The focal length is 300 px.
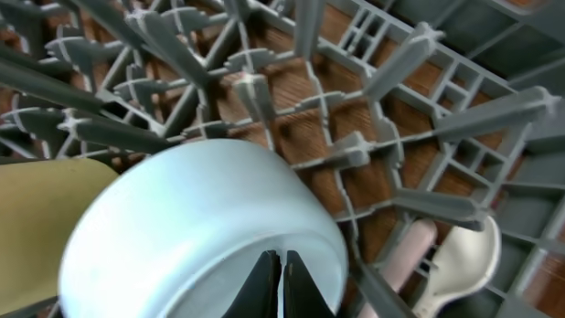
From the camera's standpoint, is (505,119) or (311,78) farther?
(311,78)

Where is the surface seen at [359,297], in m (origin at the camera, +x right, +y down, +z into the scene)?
(0.051, 0.091, 0.194)

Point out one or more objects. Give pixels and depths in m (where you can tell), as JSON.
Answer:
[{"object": "upturned pale bowl", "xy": [200, 235]}, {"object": "yellow cup", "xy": [31, 216], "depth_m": 0.119}, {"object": "white spoon", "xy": [458, 261], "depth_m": 0.149}]

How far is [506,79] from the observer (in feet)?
0.64

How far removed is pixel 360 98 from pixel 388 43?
0.140ft

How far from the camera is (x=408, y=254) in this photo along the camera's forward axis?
0.523 feet

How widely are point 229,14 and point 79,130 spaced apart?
11.9 cm

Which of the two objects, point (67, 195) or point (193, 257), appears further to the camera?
point (67, 195)

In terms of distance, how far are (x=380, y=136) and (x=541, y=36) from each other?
0.10m

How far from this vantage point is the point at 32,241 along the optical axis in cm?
11.7

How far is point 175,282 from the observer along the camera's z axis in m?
0.09

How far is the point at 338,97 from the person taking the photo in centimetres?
19.3

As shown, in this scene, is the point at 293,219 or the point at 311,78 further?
the point at 311,78

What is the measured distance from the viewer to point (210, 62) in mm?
198

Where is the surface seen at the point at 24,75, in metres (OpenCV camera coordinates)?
(-0.124, -0.040, 0.141)

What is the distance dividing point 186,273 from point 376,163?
15.1 centimetres

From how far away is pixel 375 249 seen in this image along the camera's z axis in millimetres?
199

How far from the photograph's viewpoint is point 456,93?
0.626 feet
